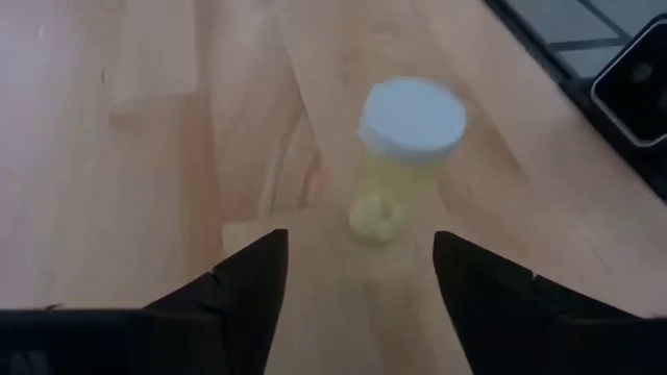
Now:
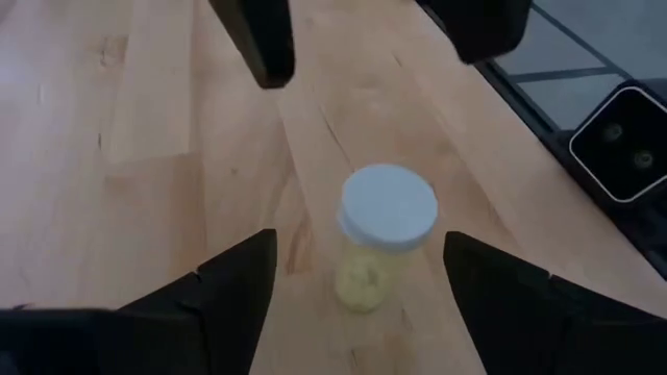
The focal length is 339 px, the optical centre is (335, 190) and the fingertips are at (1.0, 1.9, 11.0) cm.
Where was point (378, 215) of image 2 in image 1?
[404, 124]
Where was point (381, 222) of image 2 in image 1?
[407, 131]
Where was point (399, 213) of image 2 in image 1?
[426, 123]
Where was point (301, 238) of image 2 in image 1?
[313, 175]
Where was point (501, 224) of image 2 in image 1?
[521, 171]
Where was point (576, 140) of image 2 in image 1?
[600, 83]
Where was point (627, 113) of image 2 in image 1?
[658, 51]
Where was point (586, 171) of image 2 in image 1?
[608, 117]
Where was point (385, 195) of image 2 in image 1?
[410, 107]
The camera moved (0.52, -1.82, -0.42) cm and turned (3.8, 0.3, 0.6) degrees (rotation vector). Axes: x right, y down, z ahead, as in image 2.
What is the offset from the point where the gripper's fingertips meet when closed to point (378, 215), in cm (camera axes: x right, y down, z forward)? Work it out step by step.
Match in image 1: (404, 124)
Lens distortion: small
Corrected for the turn = (404, 124) rotated by (-3.8, -0.3, -0.6) degrees = (401, 146)
Shift in y = 146 - 215 = -69 px
Pixels from centre = 146 - 190 = -44 px
Depth = (focal length · move down - pixels from centre · move ahead) / shift = (339 · (-1.82) - (-44) · (-0.42)) / (-69) = (-616.98 - 18.48) / (-69) = -635.46 / (-69) = 9.2 cm
Right of the camera = (x - centre x) · depth / focal length = (378 - 335) · 9.2 / 339 = 1.2 cm
Down from the camera = (y - centre y) · depth / focal length = (215 - 190) · 9.2 / 339 = 0.7 cm
From the fingertips = (right, down, depth) - fingertips = (1.2, 0.7, 9.2) - (1.0, 1.9, 11.0) = (0.2, -1.2, -1.8) cm
Is that point where the fingertips would close? maybe
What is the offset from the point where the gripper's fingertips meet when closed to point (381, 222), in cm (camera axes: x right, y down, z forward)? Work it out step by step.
Match in image 1: (407, 131)
Lens distortion: small
Corrected for the turn = (407, 131) rotated by (-3.8, -0.3, -0.6) degrees = (404, 153)
Shift in y = 153 - 222 = -69 px
Pixels from centre = 153 - 190 = -37 px
Depth = (focal length · move down - pixels from centre · move ahead) / shift = (339 · (-1.82) - (-37) · (-0.42)) / (-69) = (-616.98 - 15.54) / (-69) = -632.52 / (-69) = 9.2 cm
Right of the camera = (x - centre x) · depth / focal length = (381 - 335) · 9.2 / 339 = 1.2 cm
Down from the camera = (y - centre y) · depth / focal length = (222 - 190) · 9.2 / 339 = 0.9 cm
From the fingertips = (right, down, depth) - fingertips = (1.2, 0.9, 9.2) - (1.0, 1.9, 11.0) = (0.2, -1.0, -1.8) cm
Is that point where the fingertips would close? maybe
